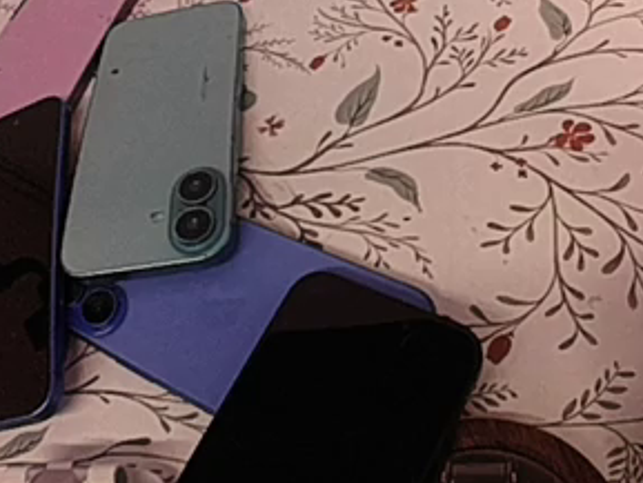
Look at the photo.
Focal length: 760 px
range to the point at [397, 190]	0.289 m
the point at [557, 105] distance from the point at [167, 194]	0.159 m
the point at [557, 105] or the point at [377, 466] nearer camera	the point at [377, 466]
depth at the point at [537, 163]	0.283 m
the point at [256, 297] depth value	0.271 m
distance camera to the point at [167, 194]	0.289 m
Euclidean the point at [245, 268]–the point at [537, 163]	0.118 m
